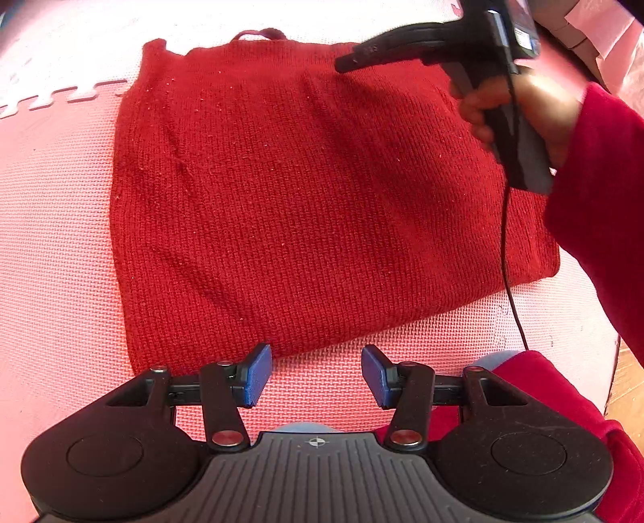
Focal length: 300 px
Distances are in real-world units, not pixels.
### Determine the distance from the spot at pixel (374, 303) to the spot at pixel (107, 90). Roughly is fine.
Somewhere around 14 in.

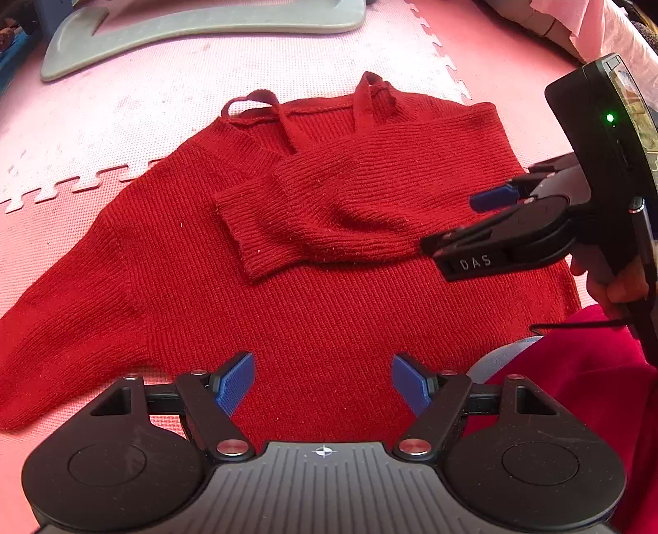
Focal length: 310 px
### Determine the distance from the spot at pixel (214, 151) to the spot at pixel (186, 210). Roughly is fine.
Somewhere around 3 in.

